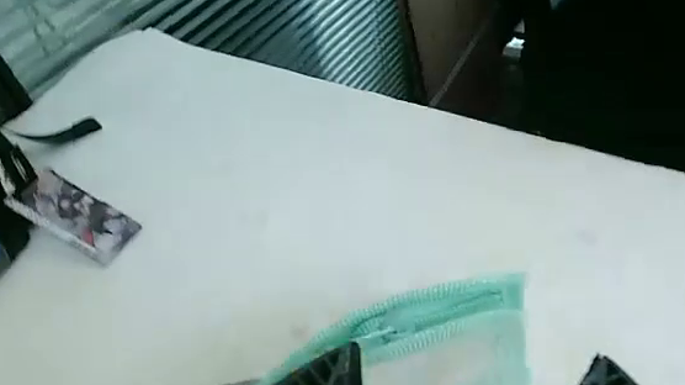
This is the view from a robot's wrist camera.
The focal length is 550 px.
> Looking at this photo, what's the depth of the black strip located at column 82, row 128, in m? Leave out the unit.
0.612
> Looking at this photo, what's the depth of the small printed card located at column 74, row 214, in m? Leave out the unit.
0.497
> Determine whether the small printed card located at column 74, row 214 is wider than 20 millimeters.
Yes
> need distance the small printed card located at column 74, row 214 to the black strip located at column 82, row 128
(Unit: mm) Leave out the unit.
166
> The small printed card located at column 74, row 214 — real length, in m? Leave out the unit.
0.096
